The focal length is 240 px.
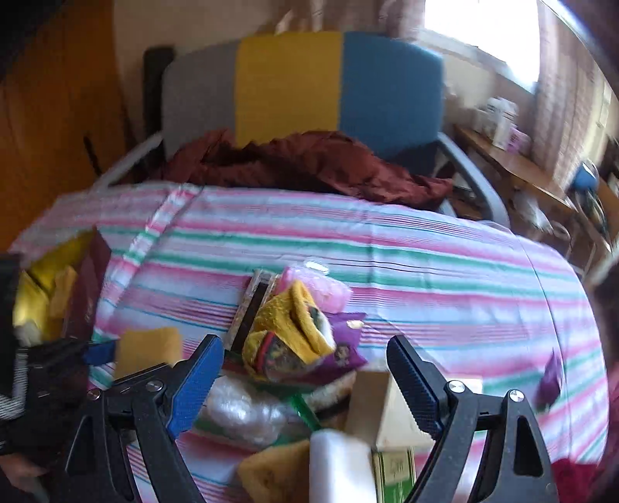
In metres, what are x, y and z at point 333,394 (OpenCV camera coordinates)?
(0.022, 0.095, 0.165)

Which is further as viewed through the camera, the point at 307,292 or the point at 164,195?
the point at 164,195

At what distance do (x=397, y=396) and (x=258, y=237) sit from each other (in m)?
0.250

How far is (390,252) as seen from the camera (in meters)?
0.293

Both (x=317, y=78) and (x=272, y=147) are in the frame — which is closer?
(x=272, y=147)

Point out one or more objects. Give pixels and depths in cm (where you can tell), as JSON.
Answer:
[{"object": "dark red jacket", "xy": [310, 163], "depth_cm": 43.2}, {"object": "cream box", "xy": [377, 406], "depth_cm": 12.4}, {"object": "white block", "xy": [341, 464], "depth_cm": 10.6}, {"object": "chair", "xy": [301, 89], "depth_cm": 63.2}, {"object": "yellow sock toy", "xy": [289, 333], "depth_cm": 16.2}, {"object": "purple packet", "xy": [549, 380]}]

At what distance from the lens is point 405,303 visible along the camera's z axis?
0.246 m

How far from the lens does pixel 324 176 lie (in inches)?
16.43

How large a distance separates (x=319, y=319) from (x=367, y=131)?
0.759 m

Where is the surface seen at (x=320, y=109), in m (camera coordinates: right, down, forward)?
(0.055, -0.546, 0.671)

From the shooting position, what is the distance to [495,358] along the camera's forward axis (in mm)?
194

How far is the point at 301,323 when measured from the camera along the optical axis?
0.165 meters

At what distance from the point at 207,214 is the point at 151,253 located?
10.5 cm

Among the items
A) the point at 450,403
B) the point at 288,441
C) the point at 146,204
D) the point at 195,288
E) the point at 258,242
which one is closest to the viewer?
the point at 450,403

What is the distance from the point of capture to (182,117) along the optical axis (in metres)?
0.730

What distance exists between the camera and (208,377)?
9.3cm

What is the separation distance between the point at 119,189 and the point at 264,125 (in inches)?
21.29

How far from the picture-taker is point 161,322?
22.4 cm
